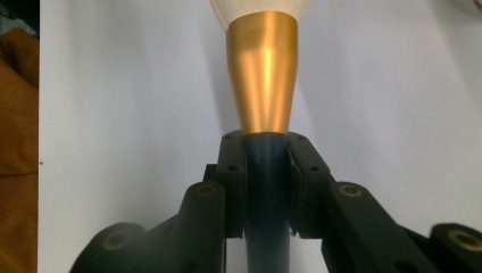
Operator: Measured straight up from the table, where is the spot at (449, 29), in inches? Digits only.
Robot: 0.0
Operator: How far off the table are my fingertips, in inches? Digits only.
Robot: 1.8
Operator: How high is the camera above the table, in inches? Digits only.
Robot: 6.3
